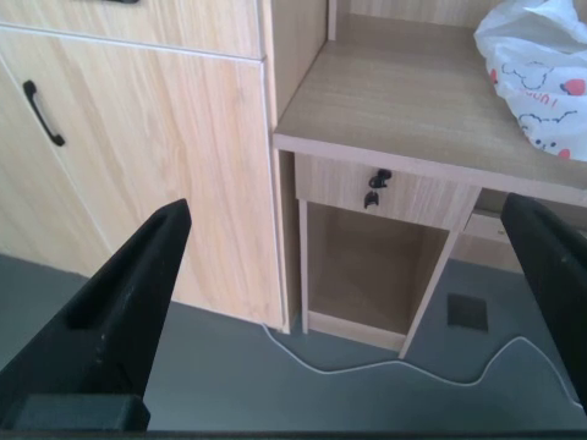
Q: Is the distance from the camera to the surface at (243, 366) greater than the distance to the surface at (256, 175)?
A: yes
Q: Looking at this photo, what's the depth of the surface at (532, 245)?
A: 11 cm
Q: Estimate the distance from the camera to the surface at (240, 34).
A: 48 cm
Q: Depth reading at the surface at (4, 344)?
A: 104 cm
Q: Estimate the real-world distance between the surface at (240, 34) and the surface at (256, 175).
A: 21 cm
